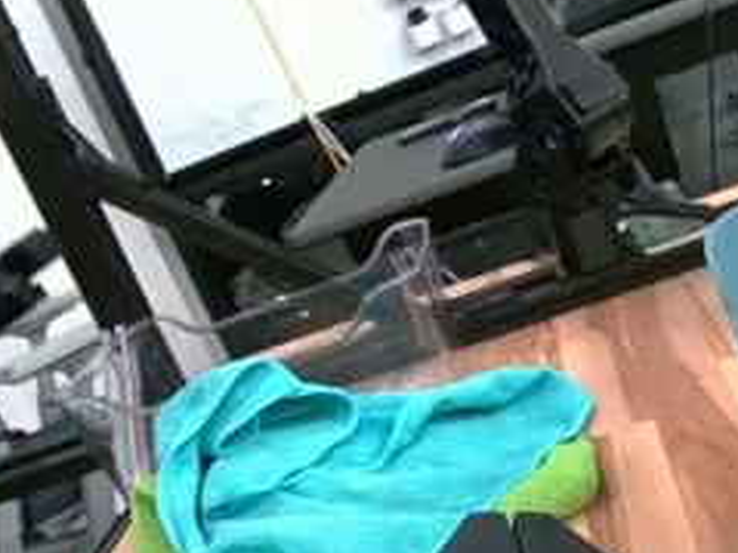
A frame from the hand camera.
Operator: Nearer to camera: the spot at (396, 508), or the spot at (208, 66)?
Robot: That would be the spot at (396, 508).
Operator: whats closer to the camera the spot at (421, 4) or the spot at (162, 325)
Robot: Closer: the spot at (162, 325)
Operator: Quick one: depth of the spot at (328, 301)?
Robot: I'd estimate 0.72 metres.
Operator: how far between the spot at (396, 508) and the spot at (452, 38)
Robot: Estimated: 3.04 metres.
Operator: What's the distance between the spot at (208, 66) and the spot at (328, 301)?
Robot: 2.83 metres
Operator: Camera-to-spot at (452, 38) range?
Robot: About 3.38 metres from the camera.
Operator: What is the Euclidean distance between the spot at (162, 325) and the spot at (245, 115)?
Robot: Close to 2.77 metres.
